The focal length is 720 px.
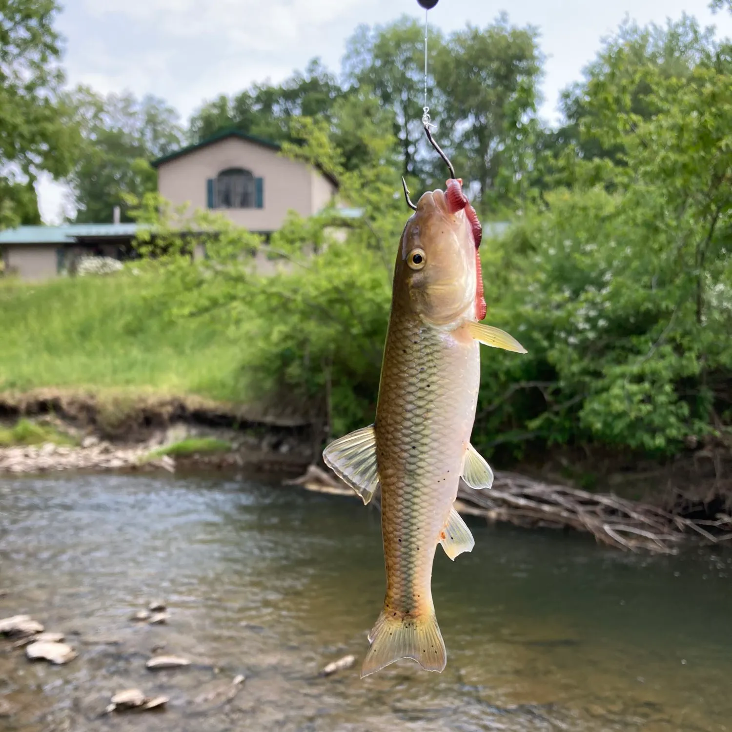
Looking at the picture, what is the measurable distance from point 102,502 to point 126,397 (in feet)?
19.7

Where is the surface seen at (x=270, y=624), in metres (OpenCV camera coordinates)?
(-1.03, 2.78, 7.78)

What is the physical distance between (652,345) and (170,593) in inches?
295

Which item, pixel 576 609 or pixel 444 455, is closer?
pixel 444 455

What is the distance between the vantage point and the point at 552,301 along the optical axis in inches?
476

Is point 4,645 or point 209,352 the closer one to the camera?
point 4,645

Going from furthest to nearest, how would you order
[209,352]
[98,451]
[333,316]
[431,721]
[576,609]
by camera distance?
[209,352], [98,451], [333,316], [576,609], [431,721]

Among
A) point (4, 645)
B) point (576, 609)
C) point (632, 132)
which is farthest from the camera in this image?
point (632, 132)

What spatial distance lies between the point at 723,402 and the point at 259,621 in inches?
324

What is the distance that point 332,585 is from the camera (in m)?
9.02

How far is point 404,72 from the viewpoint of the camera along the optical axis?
40625 mm

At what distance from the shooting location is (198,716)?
5.89 meters

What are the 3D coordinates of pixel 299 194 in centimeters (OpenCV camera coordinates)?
(-265, -687, 2898)

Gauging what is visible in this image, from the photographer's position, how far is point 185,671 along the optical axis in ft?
21.9

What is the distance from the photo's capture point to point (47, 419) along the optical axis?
60.5 ft

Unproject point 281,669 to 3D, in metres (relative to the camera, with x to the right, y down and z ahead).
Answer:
(-0.78, 2.82, 6.74)

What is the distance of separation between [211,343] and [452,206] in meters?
21.5

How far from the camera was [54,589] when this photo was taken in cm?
861

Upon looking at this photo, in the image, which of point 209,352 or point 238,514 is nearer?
point 238,514

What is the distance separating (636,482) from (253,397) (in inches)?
365

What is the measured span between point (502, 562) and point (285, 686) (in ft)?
14.5

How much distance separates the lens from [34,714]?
587 cm

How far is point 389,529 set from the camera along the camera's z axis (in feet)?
6.48
